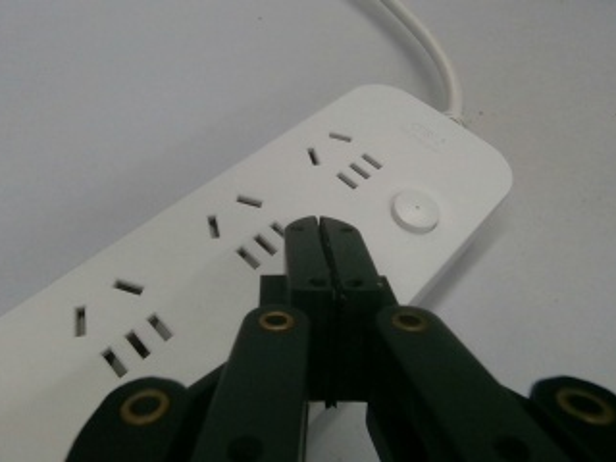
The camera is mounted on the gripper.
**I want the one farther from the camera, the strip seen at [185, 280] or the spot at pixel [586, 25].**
the spot at pixel [586, 25]

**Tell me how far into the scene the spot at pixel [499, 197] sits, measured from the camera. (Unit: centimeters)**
13.8 centimeters

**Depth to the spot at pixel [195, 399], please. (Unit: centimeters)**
6.1 centimeters

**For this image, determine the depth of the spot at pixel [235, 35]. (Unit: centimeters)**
22.3 centimeters

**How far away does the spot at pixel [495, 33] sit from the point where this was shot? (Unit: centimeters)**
25.5 centimeters

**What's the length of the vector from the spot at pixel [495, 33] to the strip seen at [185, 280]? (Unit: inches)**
9.5 inches

